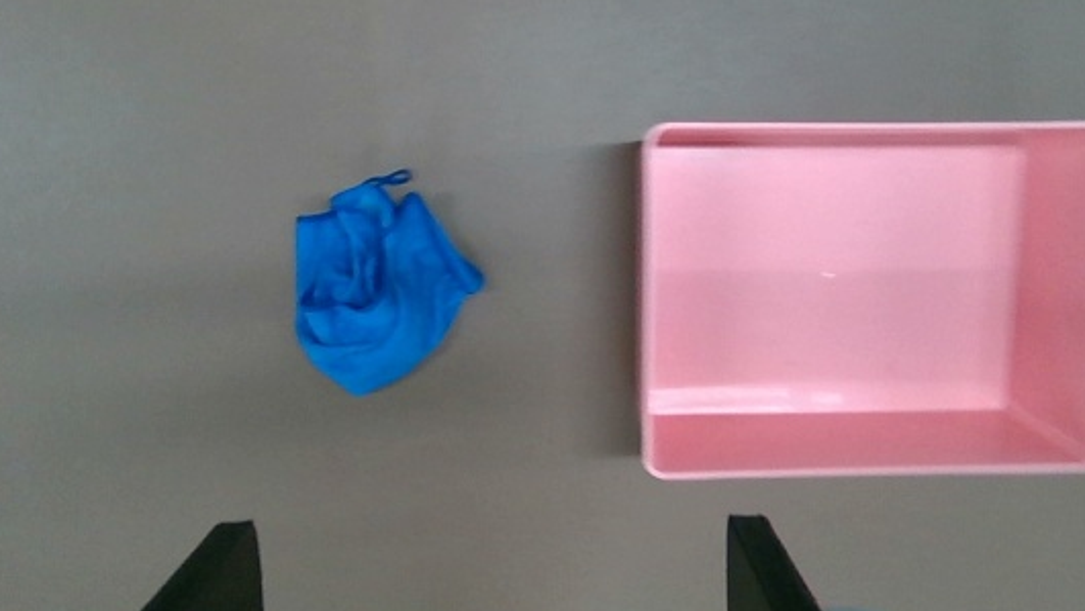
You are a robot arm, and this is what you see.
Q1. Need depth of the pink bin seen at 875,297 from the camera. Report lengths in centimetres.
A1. Roughly 61.8 cm.

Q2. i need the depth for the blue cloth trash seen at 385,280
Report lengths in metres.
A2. Depth: 0.589 m.

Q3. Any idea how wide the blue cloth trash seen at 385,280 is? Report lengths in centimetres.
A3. Close to 13.4 cm.

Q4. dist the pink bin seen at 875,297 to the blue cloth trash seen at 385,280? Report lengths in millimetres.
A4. My estimate is 379 mm.

